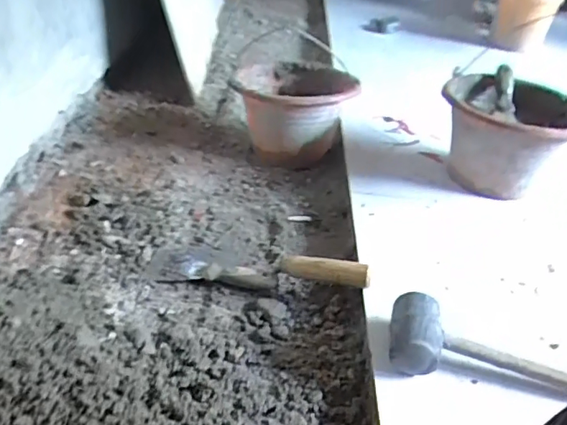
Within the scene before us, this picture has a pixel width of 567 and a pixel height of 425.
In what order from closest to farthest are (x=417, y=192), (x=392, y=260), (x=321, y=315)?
(x=321, y=315)
(x=392, y=260)
(x=417, y=192)

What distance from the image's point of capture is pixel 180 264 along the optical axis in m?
0.831

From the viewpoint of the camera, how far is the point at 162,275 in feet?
2.656

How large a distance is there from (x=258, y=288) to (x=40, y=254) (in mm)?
342

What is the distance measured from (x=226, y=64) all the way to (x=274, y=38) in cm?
19.7

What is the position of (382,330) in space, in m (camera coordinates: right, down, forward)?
(0.127, 0.151, 0.687)

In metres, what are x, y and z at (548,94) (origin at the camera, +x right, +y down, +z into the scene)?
(0.528, -0.236, 1.080)

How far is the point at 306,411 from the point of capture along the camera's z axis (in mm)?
620

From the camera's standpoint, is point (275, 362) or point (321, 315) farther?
point (321, 315)

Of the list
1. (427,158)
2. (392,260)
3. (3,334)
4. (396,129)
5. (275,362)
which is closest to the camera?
(3,334)

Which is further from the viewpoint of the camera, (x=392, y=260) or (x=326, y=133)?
(x=326, y=133)

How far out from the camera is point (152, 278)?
2.634 ft

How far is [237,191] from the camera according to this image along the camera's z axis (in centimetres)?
105.5

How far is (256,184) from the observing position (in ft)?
3.514

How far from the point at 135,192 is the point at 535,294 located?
0.700 meters

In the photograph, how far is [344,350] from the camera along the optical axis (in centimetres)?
70.4

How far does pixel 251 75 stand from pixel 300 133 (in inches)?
9.62

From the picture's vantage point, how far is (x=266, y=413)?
606mm

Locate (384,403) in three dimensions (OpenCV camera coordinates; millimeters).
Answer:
(114, 217, 608)

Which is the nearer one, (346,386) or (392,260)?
(346,386)

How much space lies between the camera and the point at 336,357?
692 mm

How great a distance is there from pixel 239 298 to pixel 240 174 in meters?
0.381

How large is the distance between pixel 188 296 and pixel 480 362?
1.325 ft
